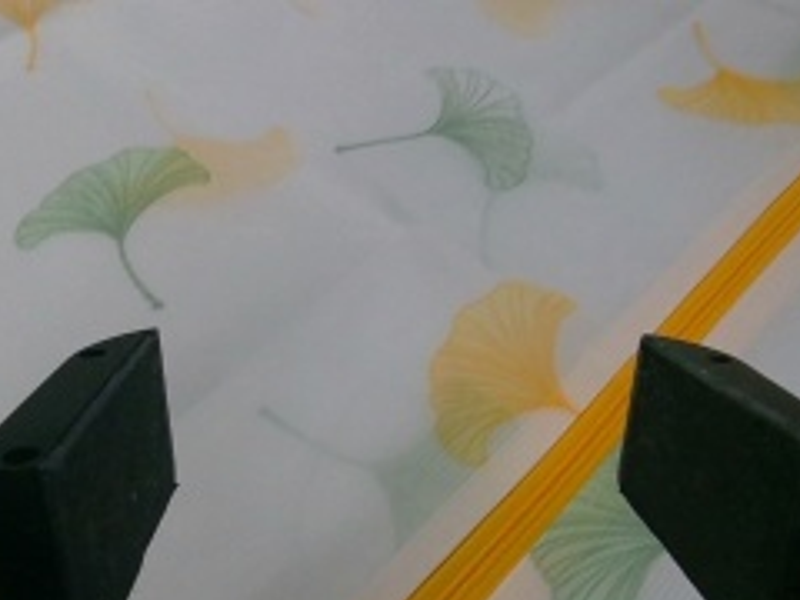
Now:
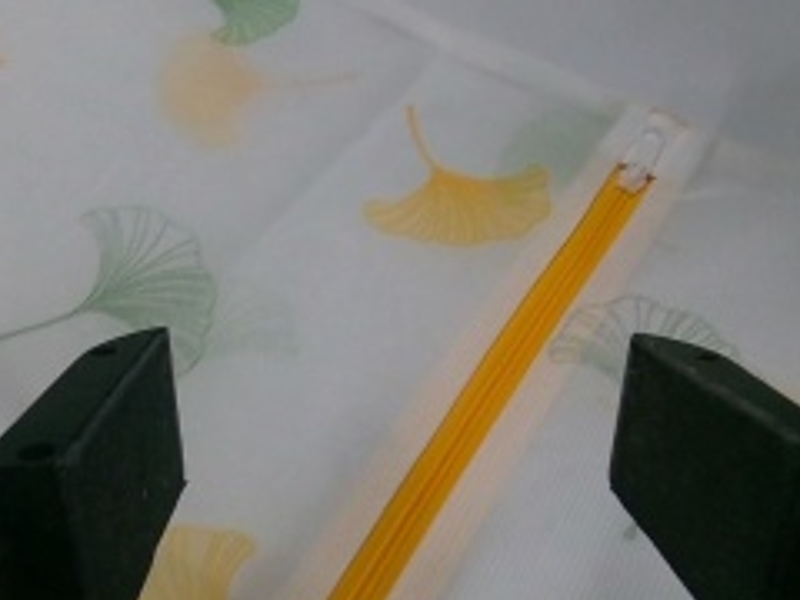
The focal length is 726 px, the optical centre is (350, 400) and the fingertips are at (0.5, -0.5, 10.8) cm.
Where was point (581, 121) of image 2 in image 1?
out of view
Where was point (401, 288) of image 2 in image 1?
[692, 151]
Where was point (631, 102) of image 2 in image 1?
out of view
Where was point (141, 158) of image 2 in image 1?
[471, 37]
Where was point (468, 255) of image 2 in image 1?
[753, 132]
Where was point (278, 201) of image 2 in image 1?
[584, 79]
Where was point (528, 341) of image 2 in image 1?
out of view
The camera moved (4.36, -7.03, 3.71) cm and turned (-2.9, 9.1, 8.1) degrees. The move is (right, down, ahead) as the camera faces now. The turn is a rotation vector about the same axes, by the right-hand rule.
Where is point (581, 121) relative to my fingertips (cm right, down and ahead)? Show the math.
Match in image 1: out of view, so can't triangulate
Depth by eye ≈ 23.1 cm
Right of the camera = (x - centre x) × depth / focal length = (581 - 350) × 23.1 / 726 = 7.4 cm
Down from the camera = (y - centre y) × depth / focal length = (121 - 400) × 23.1 / 726 = -8.9 cm
Offset = (right, down, depth) - fingertips = (7.4, -8.9, 23.1) - (0.5, -0.5, 10.8) = (6.9, -8.4, 12.3) cm
Between the fingers? no
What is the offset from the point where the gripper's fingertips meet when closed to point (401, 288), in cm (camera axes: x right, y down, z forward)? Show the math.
Match in image 1: (692, 151)
Lens distortion: small
With the camera's turn undone = (692, 151) rotated by (2.9, -9.1, -8.1) degrees = (527, 88)
Disparity in y = 88 - 288 = -200 px
Pixels from centre = 88 - 400 = -312 px
Depth = (focal length × move down - pixels from centre × move ahead) / disparity = (726 × (-7.03) - (-312) × 3.71) / (-200) = (-5103.78 - (-1157.52)) / (-200) = -3946.26 / (-200) = 19.7 cm
Right of the camera = (x - centre x) × depth / focal length = (401 - 350) × 19.7 / 726 = 1.4 cm
Down from the camera = (y - centre y) × depth / focal length = (288 - 400) × 19.7 / 726 = -3.0 cm
Offset = (right, down, depth) - fingertips = (1.4, -3.0, 19.7) - (0.5, -0.5, 10.8) = (0.9, -2.5, 8.9) cm
Between the fingers? no
